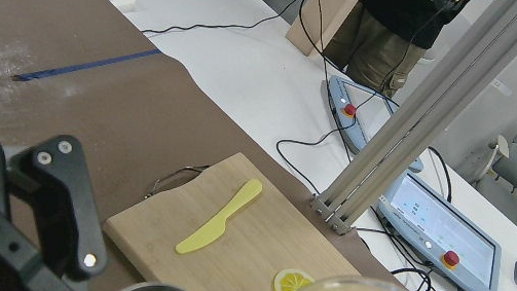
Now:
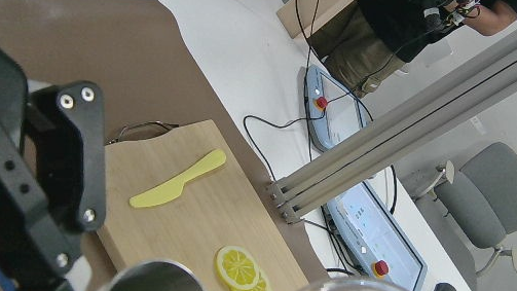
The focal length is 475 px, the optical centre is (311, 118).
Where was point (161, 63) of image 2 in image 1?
[180, 111]
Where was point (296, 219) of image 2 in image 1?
[347, 229]
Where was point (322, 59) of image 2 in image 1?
[343, 68]
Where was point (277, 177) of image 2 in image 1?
[319, 192]
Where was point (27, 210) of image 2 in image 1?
[20, 266]
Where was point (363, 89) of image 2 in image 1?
[391, 87]
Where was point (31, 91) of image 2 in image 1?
[9, 156]
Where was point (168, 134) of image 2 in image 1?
[200, 176]
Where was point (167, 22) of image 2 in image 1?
[177, 71]
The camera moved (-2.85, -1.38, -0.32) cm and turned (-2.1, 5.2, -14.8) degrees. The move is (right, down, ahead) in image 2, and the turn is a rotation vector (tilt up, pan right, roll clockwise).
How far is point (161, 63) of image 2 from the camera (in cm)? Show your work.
Match in image 1: (180, 111)
Lens distortion: small
Corrected for the turn = (180, 111) rotated by (2.1, -5.2, 14.8) degrees = (141, 53)
Parallax in x = 141 - 161 = -20 px
Pixels from centre = 141 - 311 = -170 px
Depth = (focal length * move right - pixels from centre * move ahead) / parallax = (475 * (-2.85) - (-170) * (-0.32)) / (-20) = (-1353.75 - 54.4) / (-20) = -1408.15 / (-20) = 70.4 cm
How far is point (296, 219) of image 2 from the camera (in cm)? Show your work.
Match in image 1: (347, 229)
Lens distortion: small
Corrected for the turn = (347, 229) rotated by (2.1, -5.2, 14.8) degrees = (277, 211)
Parallax in x = 277 - 296 = -19 px
Pixels from centre = 277 - 311 = -34 px
Depth = (focal length * move right - pixels from centre * move ahead) / parallax = (475 * (-2.85) - (-34) * (-0.32)) / (-19) = (-1353.75 - 10.88) / (-19) = -1364.63 / (-19) = 71.8 cm
